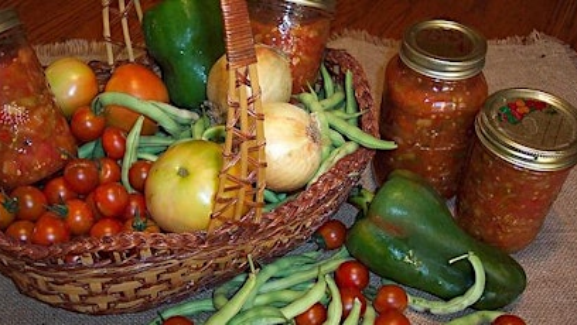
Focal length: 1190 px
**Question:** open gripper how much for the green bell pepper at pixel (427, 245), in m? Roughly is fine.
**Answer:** 0.07

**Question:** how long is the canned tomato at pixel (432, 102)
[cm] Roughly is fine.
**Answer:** 13

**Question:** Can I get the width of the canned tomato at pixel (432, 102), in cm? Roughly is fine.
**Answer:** 8

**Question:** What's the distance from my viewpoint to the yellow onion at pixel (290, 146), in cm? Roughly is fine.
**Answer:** 91

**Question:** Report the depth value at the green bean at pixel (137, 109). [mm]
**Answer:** 966

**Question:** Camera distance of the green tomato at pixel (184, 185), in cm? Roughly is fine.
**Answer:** 88

